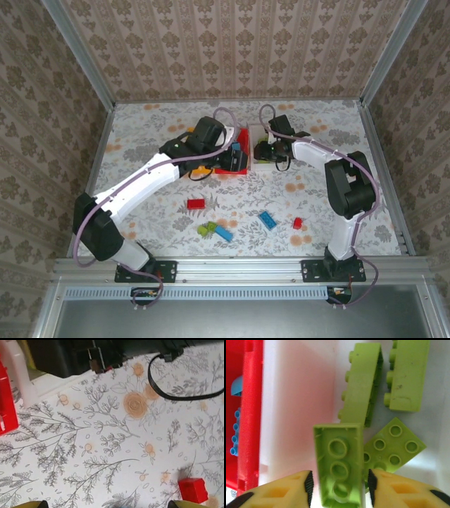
* **lens-to-floral-print desk seen at [108, 445] distance (mm):** 338
* **pixel [207, 504] vs the white translucent bin seen at [13, 359] closest:** white translucent bin seen at [13, 359]
* **the small red brick seen at [192, 489] observed depth (mm):** 360
* **range to pixel [155, 492] (mm):** 360
* **pixel [193, 461] depth from viewpoint (mm):** 403
* **pixel [116, 492] depth value (mm):** 332
* **depth reading for pixel [94, 474] (mm):** 322
* **distance camera to pixel [68, 425] (mm):** 316
